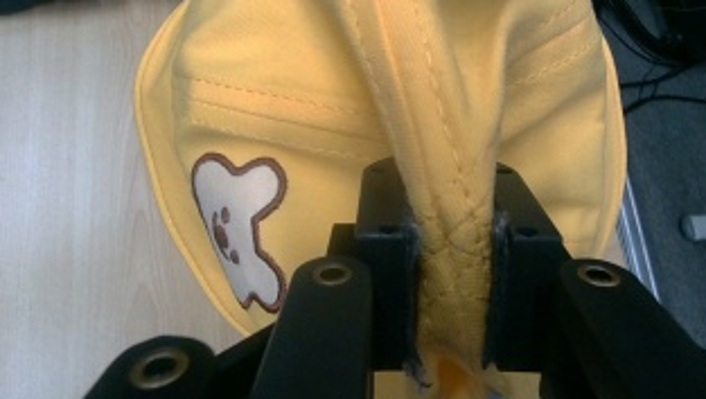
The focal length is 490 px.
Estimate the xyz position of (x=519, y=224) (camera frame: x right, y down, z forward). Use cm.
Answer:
(2.8, 0.4, 8.1)

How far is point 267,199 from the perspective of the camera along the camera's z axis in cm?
12.1

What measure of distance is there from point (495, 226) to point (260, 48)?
2.70 inches

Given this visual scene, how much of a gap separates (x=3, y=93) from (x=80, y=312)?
0.600ft

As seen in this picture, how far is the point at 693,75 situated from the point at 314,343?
1875 mm

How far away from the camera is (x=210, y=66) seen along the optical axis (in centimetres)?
11.8

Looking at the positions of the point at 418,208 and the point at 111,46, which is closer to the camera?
the point at 418,208

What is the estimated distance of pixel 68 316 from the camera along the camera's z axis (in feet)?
1.22

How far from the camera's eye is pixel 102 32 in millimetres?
430

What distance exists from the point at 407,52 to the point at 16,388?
39.3cm

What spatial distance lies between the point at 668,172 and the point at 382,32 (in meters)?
1.58

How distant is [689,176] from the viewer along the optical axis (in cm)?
138.5

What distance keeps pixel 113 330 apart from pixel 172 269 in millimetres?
58

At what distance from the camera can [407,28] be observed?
0.08 metres

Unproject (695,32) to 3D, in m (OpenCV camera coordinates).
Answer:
(0.986, -0.480, 1.315)

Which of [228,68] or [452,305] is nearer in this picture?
[452,305]

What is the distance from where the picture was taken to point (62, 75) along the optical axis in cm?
41.2

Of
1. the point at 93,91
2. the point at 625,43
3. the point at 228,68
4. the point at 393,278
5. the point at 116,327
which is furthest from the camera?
the point at 625,43

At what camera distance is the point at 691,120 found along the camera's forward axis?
1.45m

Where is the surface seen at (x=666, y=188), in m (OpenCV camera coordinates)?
(0.907, -0.032, 1.352)

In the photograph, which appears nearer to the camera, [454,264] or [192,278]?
[454,264]

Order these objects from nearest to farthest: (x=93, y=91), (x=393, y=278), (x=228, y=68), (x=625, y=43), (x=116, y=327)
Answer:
(x=393, y=278) → (x=228, y=68) → (x=116, y=327) → (x=93, y=91) → (x=625, y=43)

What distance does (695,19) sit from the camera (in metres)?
1.26
